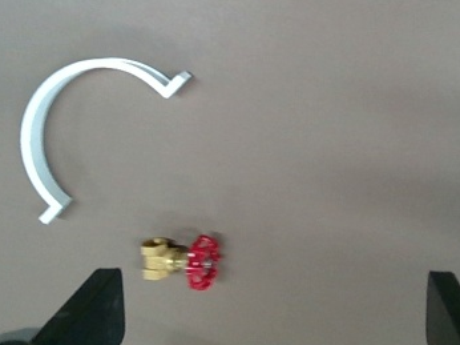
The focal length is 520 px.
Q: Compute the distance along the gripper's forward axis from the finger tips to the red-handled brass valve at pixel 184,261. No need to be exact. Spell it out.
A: three hundred twenty-six millimetres
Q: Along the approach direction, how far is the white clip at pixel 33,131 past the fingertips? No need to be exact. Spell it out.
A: three hundred twenty-nine millimetres
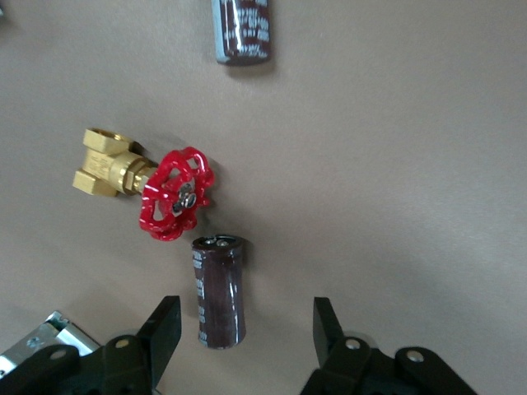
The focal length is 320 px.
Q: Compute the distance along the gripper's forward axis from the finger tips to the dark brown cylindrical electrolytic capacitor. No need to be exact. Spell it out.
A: fifteen millimetres
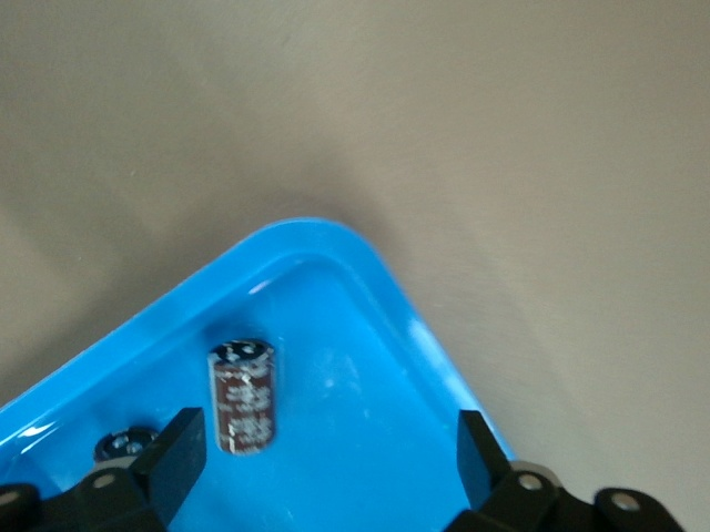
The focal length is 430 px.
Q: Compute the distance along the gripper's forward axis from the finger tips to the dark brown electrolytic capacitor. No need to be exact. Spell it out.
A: twenty-nine millimetres
